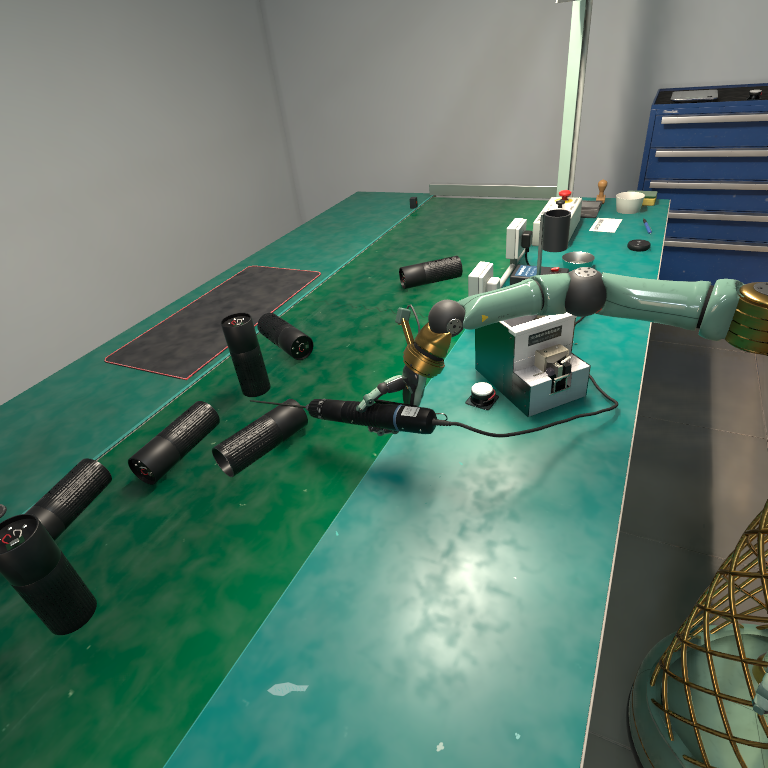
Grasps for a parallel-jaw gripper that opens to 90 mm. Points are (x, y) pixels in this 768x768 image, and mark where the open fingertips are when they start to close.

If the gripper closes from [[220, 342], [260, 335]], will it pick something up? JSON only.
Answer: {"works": true}

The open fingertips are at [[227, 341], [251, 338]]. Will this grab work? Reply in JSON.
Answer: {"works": false, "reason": "finger_hits_object"}

